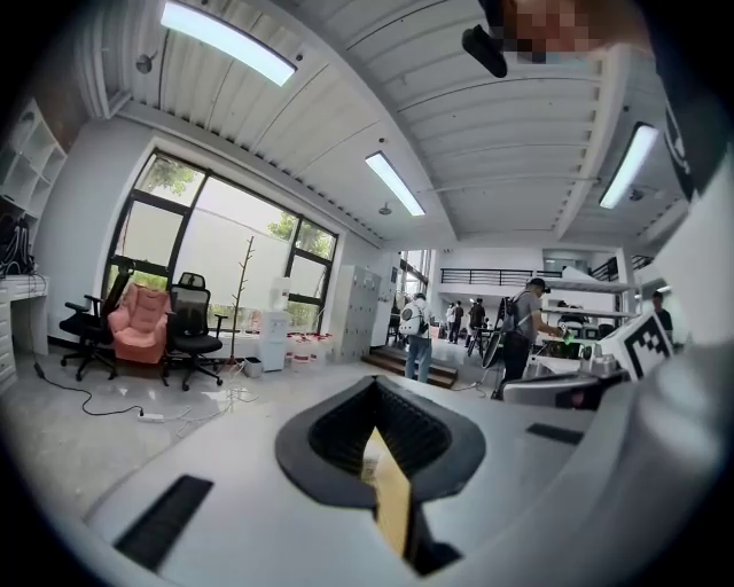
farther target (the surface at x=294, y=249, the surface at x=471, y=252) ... The surface at x=471, y=252.
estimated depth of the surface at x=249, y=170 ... 1.88 m.
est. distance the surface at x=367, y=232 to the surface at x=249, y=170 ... 2.63 m.
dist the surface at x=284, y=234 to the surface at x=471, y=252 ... 4.74 m.
